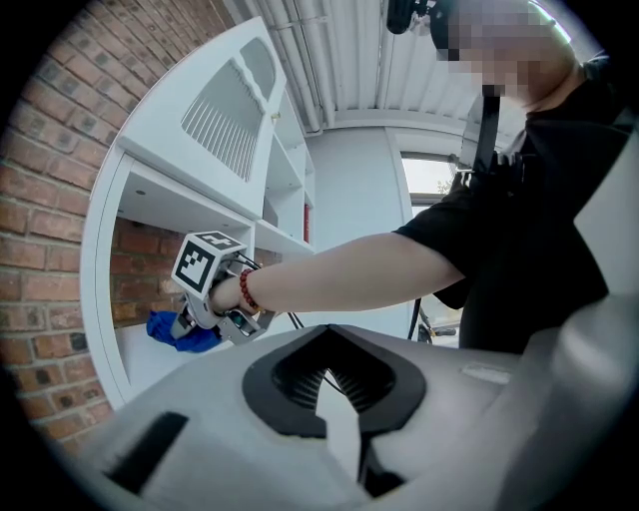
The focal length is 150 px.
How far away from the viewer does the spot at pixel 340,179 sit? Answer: 139.7 cm
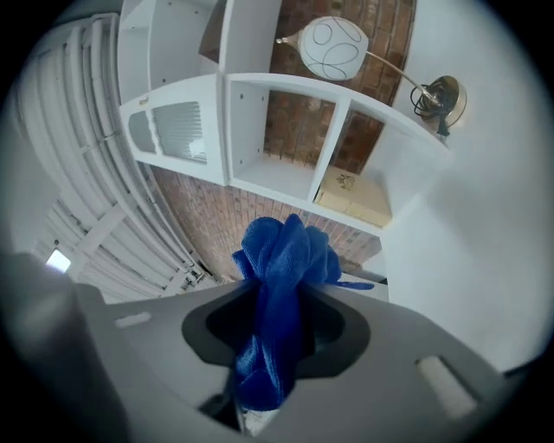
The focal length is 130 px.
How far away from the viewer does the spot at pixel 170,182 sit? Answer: 104.7 cm
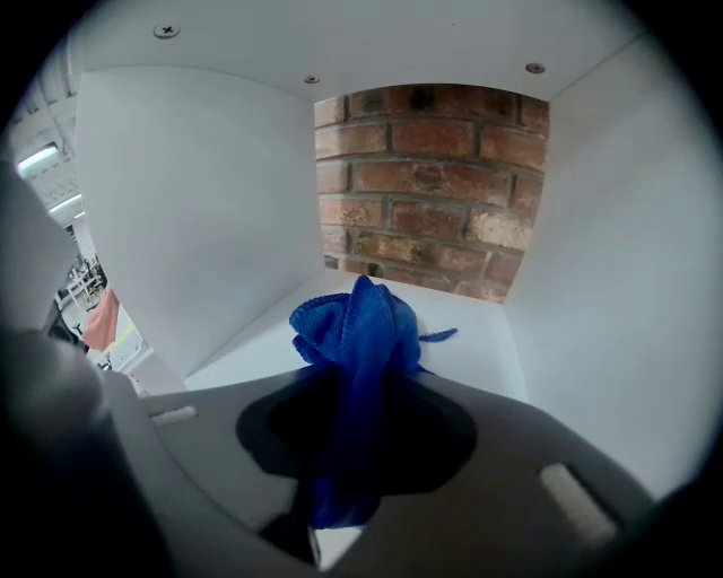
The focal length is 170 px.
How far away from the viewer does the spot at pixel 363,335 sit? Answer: 10.2 cm
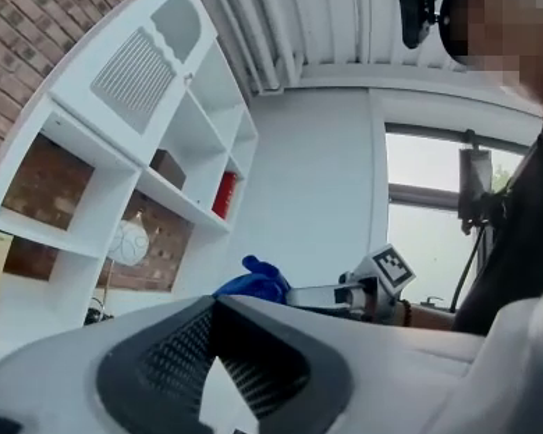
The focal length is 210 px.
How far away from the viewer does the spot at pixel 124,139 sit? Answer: 39.3 cm
